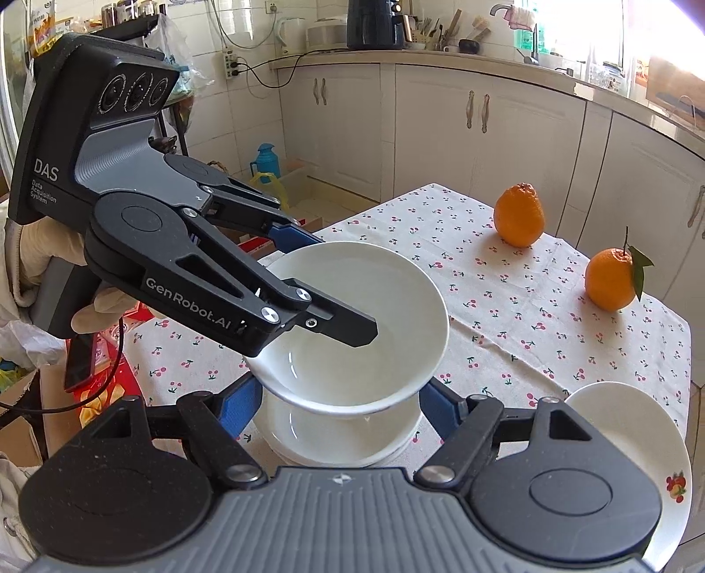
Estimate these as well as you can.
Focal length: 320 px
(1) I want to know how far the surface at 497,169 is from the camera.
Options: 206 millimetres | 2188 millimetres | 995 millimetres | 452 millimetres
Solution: 995 millimetres
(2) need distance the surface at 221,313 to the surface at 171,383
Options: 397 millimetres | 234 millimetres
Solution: 234 millimetres
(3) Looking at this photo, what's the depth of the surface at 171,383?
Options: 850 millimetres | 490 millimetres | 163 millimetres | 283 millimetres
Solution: 283 millimetres
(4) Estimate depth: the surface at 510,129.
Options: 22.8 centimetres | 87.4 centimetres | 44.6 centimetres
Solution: 87.4 centimetres
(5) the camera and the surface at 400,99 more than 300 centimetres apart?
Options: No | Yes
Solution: No
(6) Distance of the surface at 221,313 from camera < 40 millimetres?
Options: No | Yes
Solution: No
